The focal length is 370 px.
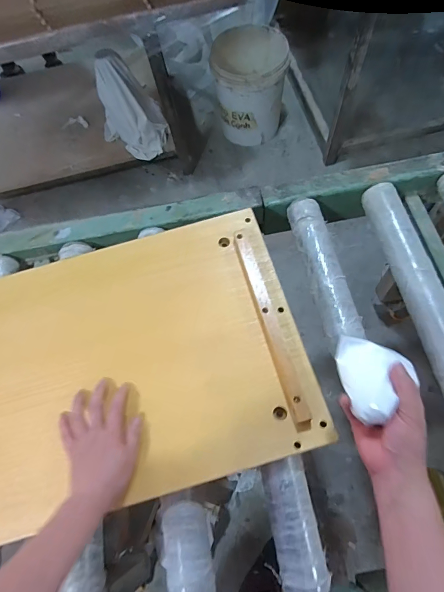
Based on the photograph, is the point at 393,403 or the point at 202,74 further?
the point at 202,74

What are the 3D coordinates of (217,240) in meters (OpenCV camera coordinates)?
(-0.008, -0.097, 0.631)

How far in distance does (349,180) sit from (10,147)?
1.443 metres

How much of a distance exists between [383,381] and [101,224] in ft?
1.843

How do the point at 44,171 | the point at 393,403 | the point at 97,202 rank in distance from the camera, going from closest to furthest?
the point at 393,403
the point at 44,171
the point at 97,202

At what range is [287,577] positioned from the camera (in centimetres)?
47.3

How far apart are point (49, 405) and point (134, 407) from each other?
0.128 meters

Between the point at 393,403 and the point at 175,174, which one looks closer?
the point at 393,403

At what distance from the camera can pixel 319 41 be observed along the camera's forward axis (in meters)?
1.882

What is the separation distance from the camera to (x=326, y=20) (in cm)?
188.8

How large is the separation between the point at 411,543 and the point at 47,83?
2.170 metres

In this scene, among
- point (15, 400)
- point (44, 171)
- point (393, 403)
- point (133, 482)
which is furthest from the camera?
point (44, 171)

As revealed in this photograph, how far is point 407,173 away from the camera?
69.3cm

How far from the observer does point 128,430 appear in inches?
19.56

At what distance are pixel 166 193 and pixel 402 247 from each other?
1192mm

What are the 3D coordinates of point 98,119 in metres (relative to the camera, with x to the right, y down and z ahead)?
(-0.537, -0.770, 1.590)

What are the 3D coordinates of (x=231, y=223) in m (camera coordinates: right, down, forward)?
(0.016, -0.125, 0.633)

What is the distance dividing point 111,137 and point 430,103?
1.392 m

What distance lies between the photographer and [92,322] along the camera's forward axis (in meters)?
0.591

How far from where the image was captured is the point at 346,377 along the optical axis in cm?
40.5

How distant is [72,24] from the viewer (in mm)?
965

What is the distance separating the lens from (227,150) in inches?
66.52

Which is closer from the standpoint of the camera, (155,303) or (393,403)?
(393,403)
